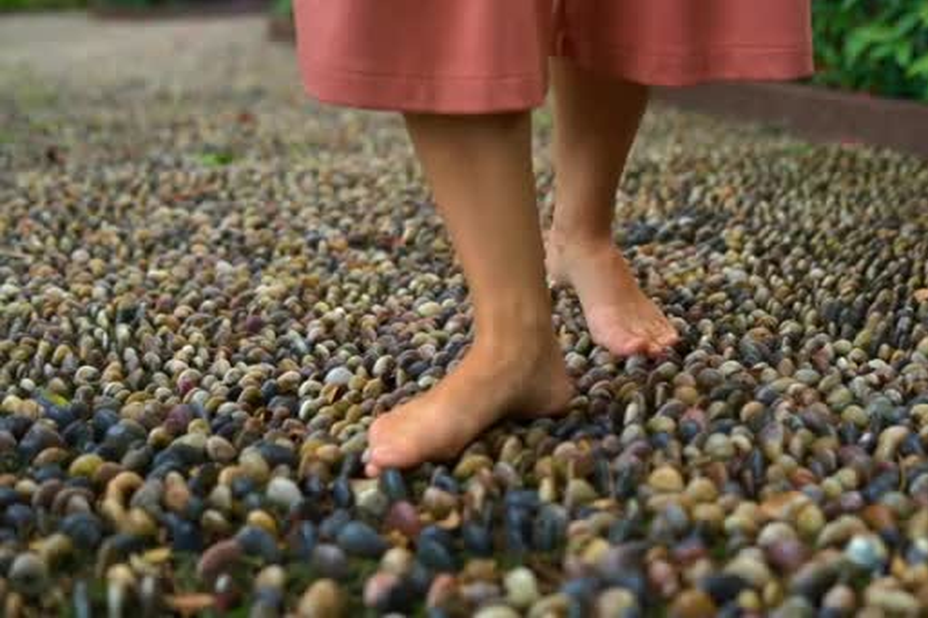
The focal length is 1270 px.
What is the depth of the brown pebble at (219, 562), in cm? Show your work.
Edge pixels: (196, 574), (239, 542)
True size ≈ 5.3 cm
Apparent size = √((239 − 196)² + (574 − 542)²) = 54 px
Depth = focal length × true size ÷ apparent size = 1270 × 5.3 ÷ 54 = 124.6 cm
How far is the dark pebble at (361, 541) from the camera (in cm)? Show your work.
Edge pixels: (336, 539), (383, 539)
True size ≈ 4.9 cm
Apparent size = 383 − 336 = 47 px
Depth = focal length × true size ÷ apparent size = 1270 × 4.9 ÷ 47 = 132.4 cm
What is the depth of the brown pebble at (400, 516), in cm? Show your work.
Edge pixels: (388, 509), (421, 526)
True size ≈ 4.0 cm
Apparent size = √((421 − 388)² + (526 − 509)²) = 37 px
Depth = focal length × true size ÷ apparent size = 1270 × 4.0 ÷ 37 = 137.3 cm
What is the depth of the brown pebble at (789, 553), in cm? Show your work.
Edge pixels: (766, 553), (808, 553)
True size ≈ 4.1 cm
Apparent size = 808 − 766 = 42 px
Depth = focal length × true size ÷ apparent size = 1270 × 4.1 ÷ 42 = 124.0 cm
